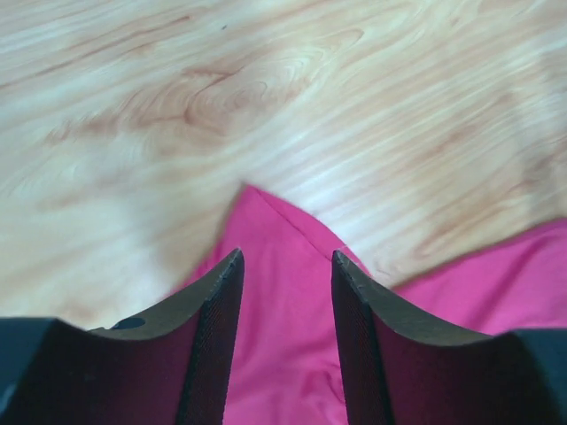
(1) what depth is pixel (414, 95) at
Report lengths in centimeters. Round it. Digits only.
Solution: 29
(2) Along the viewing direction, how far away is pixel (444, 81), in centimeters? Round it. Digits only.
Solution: 29
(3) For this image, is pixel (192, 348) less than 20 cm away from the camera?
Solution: Yes
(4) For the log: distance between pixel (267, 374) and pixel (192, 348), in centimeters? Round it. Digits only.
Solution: 24
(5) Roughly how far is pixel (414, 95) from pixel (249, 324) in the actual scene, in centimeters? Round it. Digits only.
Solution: 23
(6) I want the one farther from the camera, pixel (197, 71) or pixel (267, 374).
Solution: pixel (267, 374)
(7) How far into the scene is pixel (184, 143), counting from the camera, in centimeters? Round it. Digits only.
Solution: 24
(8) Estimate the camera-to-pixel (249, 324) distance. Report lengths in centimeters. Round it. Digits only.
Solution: 28
